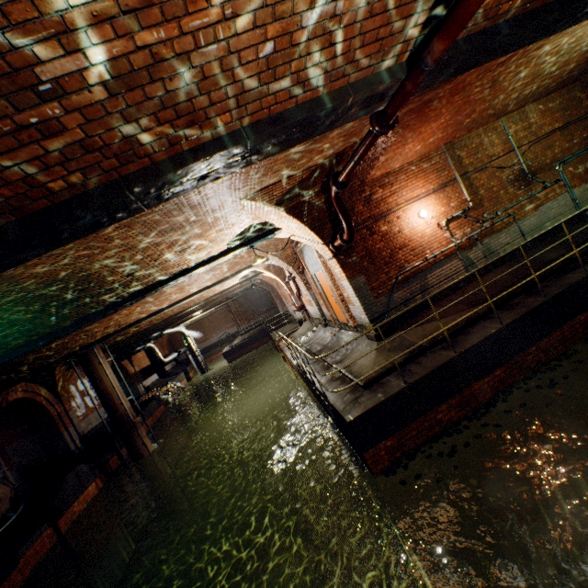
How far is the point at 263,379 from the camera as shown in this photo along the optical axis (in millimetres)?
29875

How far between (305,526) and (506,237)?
39.3 ft

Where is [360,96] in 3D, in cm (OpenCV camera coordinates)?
(73, -216, 320)

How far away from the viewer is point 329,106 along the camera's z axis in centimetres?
310

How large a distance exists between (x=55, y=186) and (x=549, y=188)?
12.4 meters

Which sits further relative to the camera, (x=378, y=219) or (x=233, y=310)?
(x=233, y=310)

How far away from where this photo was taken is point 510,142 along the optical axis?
9172 millimetres

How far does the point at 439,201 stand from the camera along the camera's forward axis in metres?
8.70

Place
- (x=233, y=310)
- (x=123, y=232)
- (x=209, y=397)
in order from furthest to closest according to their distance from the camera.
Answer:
(x=209, y=397), (x=233, y=310), (x=123, y=232)

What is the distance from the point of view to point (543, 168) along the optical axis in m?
9.31

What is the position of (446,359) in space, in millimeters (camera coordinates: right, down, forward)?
(3132, 1345, 6020)

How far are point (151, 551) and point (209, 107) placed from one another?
1725 cm

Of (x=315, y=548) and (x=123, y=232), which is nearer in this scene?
(x=123, y=232)

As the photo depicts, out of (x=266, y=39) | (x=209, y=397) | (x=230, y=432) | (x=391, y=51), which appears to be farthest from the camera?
(x=209, y=397)

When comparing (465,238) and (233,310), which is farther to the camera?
(233,310)

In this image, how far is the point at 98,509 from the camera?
1202 cm

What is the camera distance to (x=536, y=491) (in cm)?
623

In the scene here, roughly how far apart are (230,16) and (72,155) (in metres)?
1.59

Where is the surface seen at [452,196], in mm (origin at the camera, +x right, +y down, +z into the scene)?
(4729, -2920, 8773)

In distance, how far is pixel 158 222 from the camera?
492cm

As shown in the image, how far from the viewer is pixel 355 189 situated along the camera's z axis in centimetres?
730

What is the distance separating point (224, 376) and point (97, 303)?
3427cm

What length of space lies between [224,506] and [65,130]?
55.9 ft
